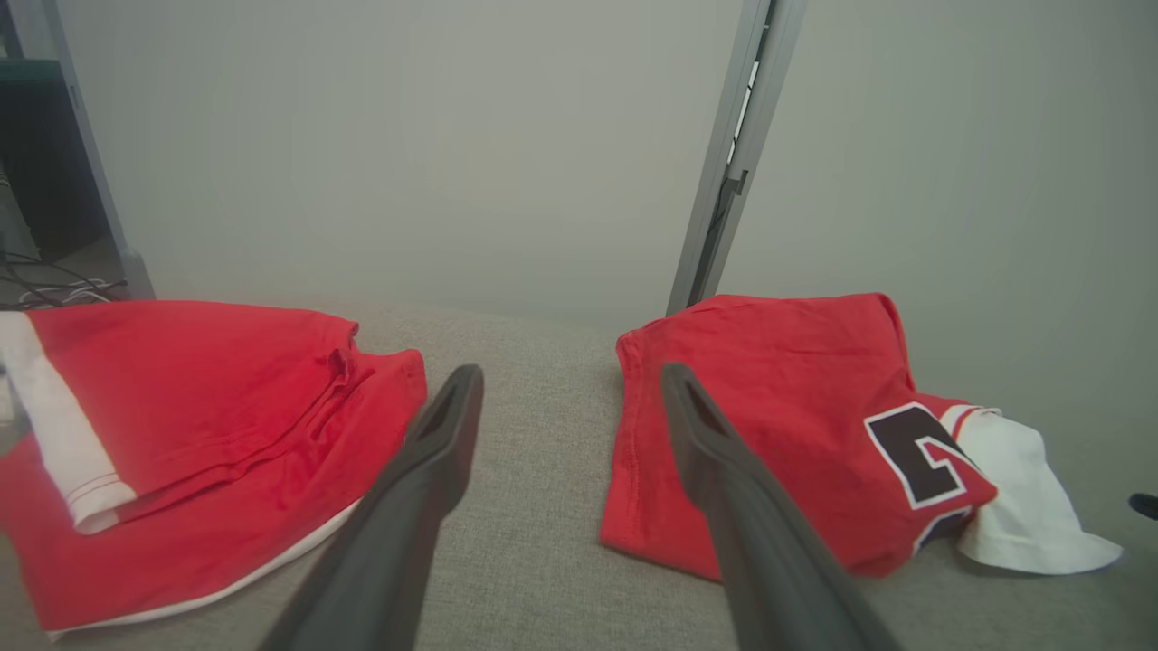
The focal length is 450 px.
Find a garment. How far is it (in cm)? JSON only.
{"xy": [862, 441], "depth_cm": 19.7}
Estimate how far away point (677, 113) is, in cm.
58.8
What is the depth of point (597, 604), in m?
0.192
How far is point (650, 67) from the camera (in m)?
0.565
